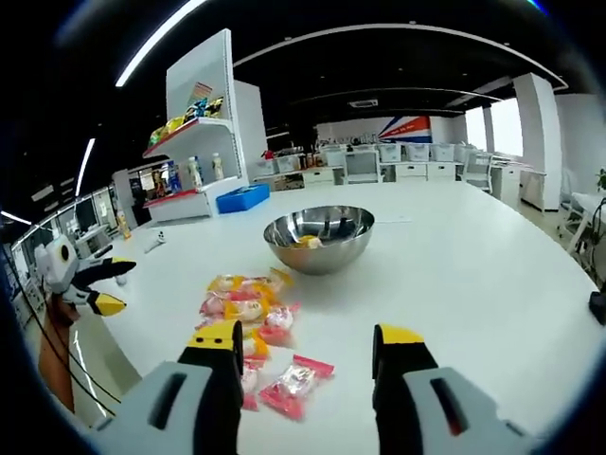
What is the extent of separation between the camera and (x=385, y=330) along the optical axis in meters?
0.090

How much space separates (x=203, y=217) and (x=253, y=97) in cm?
308.2

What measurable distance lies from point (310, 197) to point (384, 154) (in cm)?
163.4

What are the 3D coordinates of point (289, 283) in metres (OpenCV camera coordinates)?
(-0.041, 0.098, 0.342)

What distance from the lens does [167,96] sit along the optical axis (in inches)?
42.16

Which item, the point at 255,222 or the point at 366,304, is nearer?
the point at 366,304

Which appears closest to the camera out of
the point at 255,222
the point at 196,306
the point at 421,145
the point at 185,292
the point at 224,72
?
the point at 196,306

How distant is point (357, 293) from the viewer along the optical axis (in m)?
0.298

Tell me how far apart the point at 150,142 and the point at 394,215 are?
5.167ft

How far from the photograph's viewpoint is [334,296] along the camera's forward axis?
30.1 centimetres

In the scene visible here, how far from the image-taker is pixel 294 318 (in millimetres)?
267

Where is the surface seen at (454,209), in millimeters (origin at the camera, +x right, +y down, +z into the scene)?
(481, -62, 548)

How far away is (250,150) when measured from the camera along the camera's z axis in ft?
9.751

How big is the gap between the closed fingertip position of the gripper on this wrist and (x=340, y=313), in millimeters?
154

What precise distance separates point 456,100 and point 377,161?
4416mm

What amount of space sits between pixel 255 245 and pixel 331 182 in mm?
2085

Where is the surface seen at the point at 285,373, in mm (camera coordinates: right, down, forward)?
(-28, 151, 166)

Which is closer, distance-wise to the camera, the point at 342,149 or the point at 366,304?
the point at 366,304

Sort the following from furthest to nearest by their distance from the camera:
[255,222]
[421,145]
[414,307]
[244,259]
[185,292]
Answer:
[421,145] > [255,222] > [244,259] > [185,292] > [414,307]

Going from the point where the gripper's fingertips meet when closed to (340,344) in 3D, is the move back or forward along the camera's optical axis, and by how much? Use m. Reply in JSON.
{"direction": "forward", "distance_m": 0.085}

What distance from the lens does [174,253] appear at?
0.567 meters

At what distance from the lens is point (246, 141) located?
112.70 inches

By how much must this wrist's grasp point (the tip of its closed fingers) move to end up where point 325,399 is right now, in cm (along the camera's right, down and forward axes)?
(0.2, 11.6, 1.8)

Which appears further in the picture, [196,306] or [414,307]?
[196,306]

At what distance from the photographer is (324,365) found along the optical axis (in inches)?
6.97

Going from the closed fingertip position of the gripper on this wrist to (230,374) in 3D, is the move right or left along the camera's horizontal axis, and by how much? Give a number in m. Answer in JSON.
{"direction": "left", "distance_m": 0.039}

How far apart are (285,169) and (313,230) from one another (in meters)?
2.426
